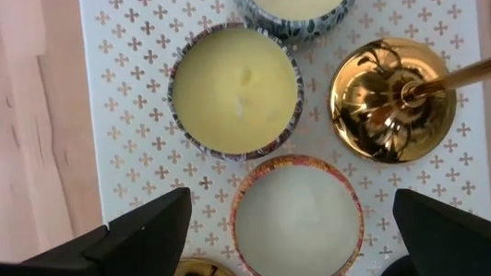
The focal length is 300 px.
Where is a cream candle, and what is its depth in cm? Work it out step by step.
Location: (234, 82)
Edges: (193, 138), (277, 44)
Apparent size = sqrt((277 - 193)^2 + (138 - 44)^2) = 126 px
True size ≈ 5.6 cm
Depth = focal length * true size / apparent size = 300 * 5.6 / 126 = 13.3 cm
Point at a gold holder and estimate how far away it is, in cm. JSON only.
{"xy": [392, 86], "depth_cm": 14.7}
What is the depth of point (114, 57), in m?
0.165
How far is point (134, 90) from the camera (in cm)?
16.6
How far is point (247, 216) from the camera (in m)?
0.138
